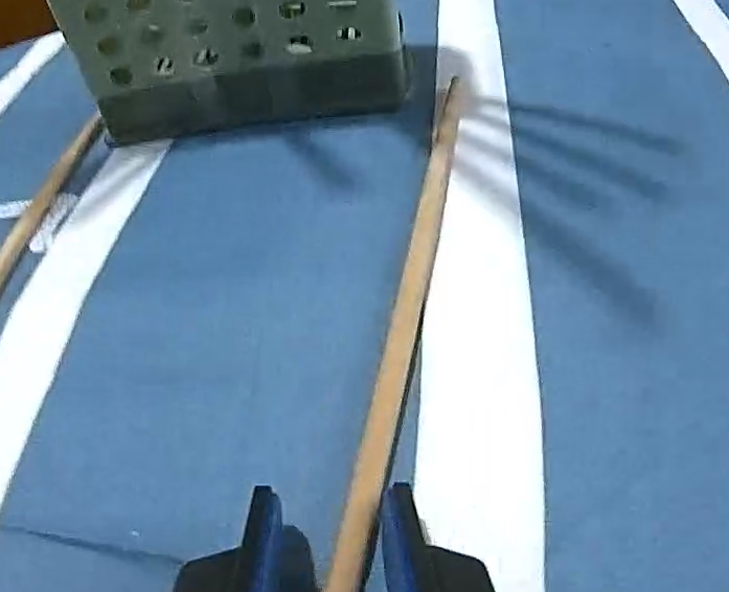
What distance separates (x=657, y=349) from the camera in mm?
150

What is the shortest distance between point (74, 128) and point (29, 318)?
12.5cm

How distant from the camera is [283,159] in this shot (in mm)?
226

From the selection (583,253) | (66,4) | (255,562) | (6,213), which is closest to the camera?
(255,562)

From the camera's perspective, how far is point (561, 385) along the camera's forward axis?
147mm

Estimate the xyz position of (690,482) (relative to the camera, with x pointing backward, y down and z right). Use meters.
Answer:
(-0.125, 0.040, 0.073)

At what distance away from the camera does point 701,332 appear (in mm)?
152

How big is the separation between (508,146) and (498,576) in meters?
0.15

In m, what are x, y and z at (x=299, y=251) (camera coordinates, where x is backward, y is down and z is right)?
(-0.190, -0.013, -0.019)

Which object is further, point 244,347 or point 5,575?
point 244,347

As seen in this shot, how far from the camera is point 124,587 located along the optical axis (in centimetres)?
12.3

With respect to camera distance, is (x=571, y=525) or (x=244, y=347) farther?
(x=244, y=347)

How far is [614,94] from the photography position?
0.24m

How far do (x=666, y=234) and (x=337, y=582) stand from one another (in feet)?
0.45

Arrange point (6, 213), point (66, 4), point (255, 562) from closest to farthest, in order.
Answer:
point (255, 562) < point (66, 4) < point (6, 213)

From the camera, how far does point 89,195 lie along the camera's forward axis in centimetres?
23.1

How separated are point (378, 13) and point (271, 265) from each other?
0.10 m

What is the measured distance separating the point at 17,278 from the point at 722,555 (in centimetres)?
22.5

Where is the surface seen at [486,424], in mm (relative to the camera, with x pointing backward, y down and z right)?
(-142, 29, 28)

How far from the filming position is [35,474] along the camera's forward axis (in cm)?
14.6

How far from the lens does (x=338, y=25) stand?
21.8cm

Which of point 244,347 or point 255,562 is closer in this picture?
point 255,562

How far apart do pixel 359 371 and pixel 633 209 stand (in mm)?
101
